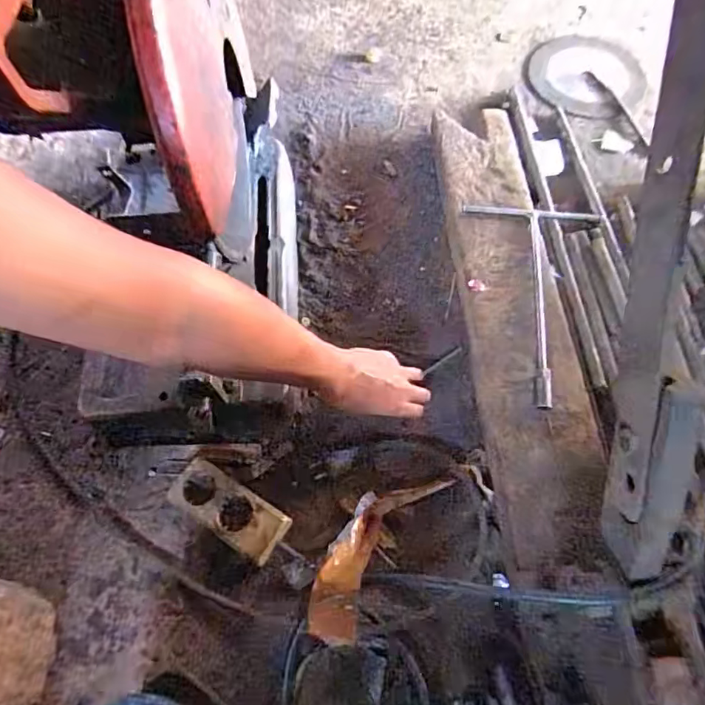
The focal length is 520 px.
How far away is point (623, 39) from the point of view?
100.1cm

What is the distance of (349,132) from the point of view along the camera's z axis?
0.938m

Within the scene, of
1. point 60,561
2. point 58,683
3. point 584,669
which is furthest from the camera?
point 60,561

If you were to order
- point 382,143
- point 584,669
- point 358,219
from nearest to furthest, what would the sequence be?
point 584,669 < point 358,219 < point 382,143

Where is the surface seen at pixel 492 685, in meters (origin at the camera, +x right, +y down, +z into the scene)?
(0.136, 0.324, 0.486)

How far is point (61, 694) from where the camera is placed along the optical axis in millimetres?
539

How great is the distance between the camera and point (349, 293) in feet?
2.528

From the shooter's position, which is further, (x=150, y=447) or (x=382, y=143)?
(x=382, y=143)

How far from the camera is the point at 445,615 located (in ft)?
1.737

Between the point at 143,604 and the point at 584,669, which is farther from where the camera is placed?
the point at 143,604

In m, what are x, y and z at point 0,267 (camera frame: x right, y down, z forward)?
(-0.158, -0.038, 0.239)

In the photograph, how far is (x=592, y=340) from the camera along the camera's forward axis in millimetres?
687

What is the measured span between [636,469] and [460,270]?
393 mm

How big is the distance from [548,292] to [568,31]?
65.1 centimetres

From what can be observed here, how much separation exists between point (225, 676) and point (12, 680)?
0.204 metres

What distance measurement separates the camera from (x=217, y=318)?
360 mm

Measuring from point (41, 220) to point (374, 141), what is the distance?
76.3 cm

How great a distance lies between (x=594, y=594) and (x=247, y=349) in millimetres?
331

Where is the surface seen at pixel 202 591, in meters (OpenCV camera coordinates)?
(-0.169, 0.270, 0.577)

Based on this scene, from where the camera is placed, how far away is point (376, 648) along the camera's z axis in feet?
1.743

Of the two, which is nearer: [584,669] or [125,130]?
[584,669]

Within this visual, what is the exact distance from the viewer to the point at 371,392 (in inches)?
22.61

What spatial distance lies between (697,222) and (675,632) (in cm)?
64.2
